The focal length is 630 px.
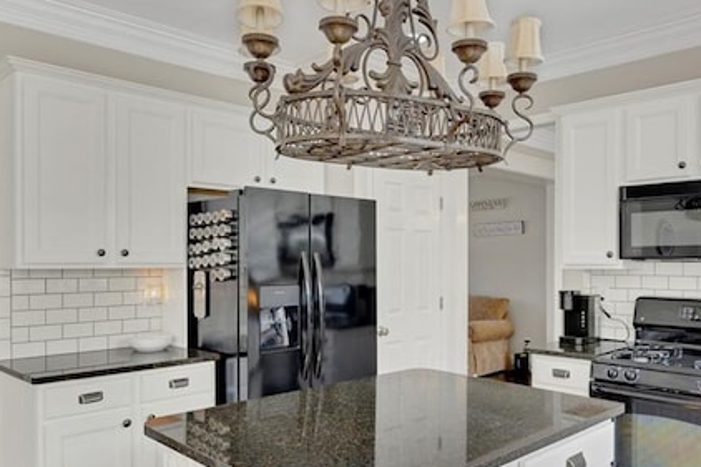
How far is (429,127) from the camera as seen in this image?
1719mm

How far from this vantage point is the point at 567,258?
3.52 metres

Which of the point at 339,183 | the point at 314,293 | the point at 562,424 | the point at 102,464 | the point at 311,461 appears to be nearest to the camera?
the point at 311,461

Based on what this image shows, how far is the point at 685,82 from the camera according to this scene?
312 cm

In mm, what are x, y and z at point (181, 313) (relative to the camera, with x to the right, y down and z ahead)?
(-951, 456, 3629)

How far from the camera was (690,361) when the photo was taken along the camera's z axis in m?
2.91

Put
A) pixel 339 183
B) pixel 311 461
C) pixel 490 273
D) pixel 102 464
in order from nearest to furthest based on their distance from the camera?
1. pixel 311 461
2. pixel 102 464
3. pixel 339 183
4. pixel 490 273

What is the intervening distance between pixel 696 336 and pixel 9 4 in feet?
12.6

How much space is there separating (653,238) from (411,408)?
1.81 metres

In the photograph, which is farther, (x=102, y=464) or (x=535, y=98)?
(x=535, y=98)

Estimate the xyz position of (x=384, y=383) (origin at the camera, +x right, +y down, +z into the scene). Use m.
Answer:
(0.14, 0.60, 2.52)

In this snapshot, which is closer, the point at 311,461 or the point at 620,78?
the point at 311,461

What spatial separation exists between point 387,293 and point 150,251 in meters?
1.58

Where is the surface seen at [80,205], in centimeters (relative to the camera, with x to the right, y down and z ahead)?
(-129, -13, 312)

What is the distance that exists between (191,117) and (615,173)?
2320 millimetres

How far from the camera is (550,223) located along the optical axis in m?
7.80

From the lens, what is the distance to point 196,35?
12.2 ft

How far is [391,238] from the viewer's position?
13.9ft

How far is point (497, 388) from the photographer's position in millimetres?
2362

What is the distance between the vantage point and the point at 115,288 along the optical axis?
351 cm

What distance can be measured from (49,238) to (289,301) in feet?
3.87

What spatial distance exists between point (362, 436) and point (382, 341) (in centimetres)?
238

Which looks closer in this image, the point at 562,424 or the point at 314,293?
the point at 562,424
